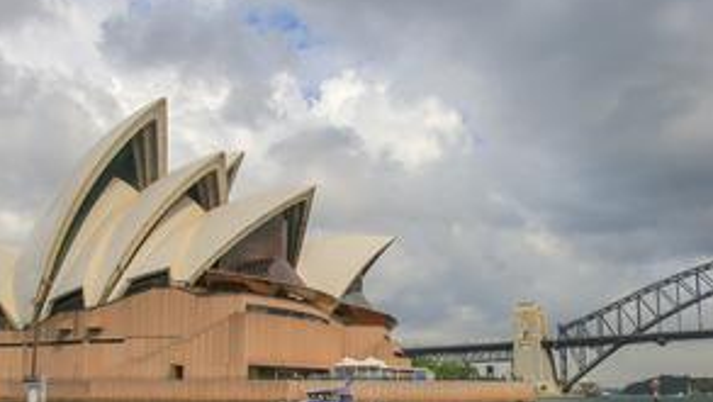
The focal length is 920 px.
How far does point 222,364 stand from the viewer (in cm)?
6908

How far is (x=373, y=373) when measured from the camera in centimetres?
7345

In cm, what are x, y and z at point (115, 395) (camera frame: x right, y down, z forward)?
(-1795, 1456, 6835)

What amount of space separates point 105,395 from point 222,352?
9273 millimetres

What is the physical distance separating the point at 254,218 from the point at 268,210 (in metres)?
1.52

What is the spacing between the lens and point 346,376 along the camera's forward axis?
71455 mm

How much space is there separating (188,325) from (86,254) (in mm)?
13980

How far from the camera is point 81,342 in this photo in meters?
75.3

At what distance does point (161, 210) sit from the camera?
7721cm

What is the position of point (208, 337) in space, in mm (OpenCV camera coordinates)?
(-11297, 10431, 69761)

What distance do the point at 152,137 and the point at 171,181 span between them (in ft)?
18.3

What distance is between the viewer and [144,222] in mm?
77033

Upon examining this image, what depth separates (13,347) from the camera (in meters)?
79.0

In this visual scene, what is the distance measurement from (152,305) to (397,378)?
20.6m

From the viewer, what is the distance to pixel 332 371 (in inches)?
2963

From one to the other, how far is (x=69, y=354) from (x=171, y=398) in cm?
1432

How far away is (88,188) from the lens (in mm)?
78461

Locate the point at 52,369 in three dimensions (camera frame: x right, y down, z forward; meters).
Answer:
(-25.28, 14.02, 76.24)
